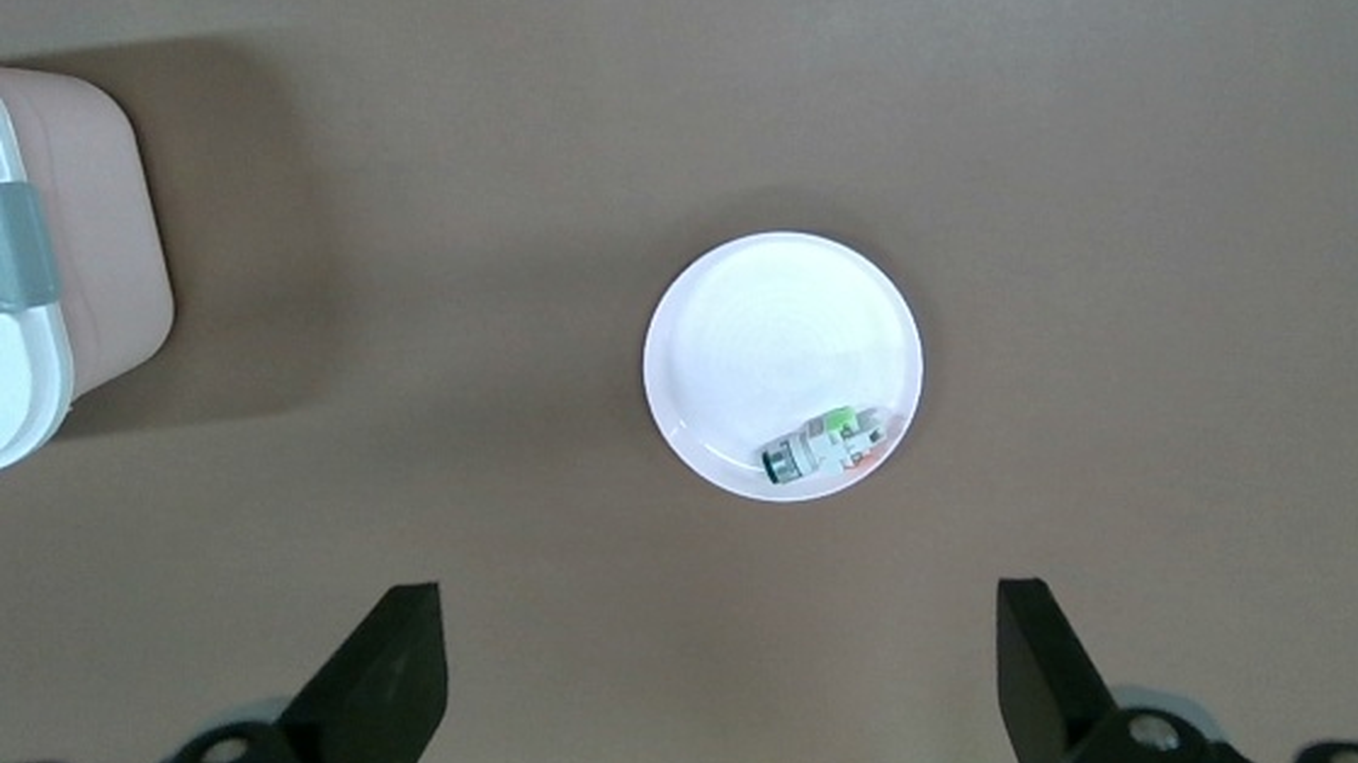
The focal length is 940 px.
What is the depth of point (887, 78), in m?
0.60
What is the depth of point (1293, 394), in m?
0.64
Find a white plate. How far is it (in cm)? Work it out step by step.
Location: (781, 331)
Endpoints: (644, 368), (921, 368)
Apparent size = 921 - 644 = 277 px
True size ≈ 18.4 cm
Depth = focal length × true size / apparent size = 940 × 18.4 / 277 = 62.4 cm
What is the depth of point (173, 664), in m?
0.69
